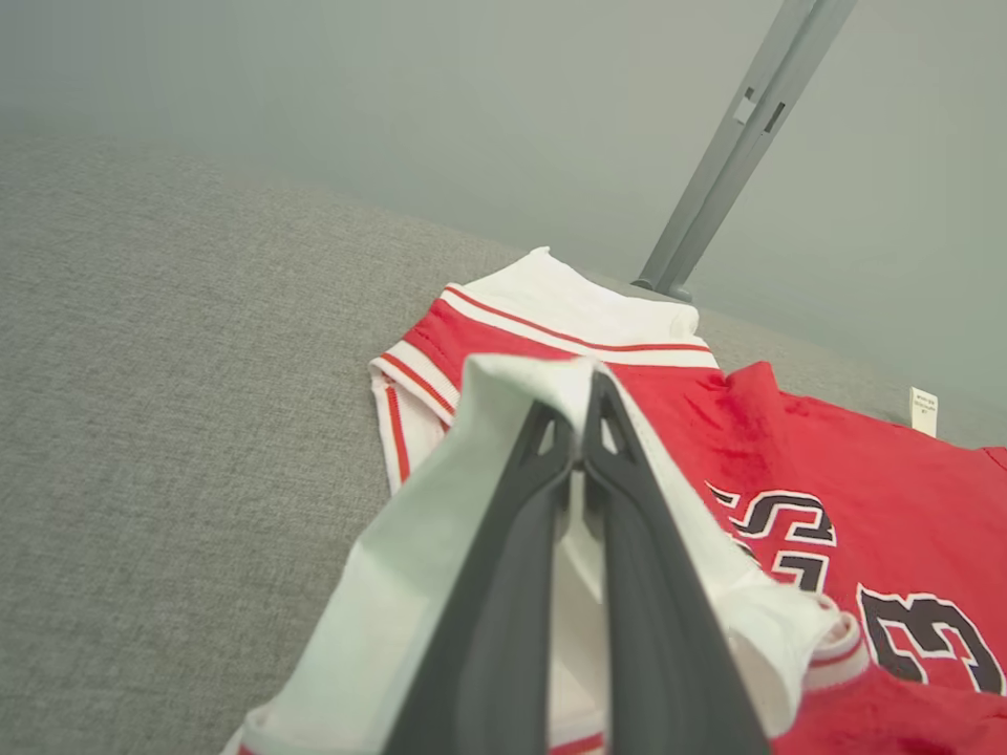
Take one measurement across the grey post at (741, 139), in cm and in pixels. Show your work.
Real size ≈ 6.2 cm
Opposite edges: (718, 126), (765, 152)
Apparent size = √((765 - 718)² + (152 - 126)²) = 54 px
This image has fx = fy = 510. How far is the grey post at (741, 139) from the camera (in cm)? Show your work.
Distance = focal length · real size / apparent size = 510 · 6.2 / 54 = 58.6 cm
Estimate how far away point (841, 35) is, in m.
0.51
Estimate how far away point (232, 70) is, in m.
0.49
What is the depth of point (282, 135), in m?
0.54
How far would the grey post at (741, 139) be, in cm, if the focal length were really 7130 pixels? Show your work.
Distance = focal length · real size / apparent size = 7130 · 6.2 / 54 = 818.6 cm
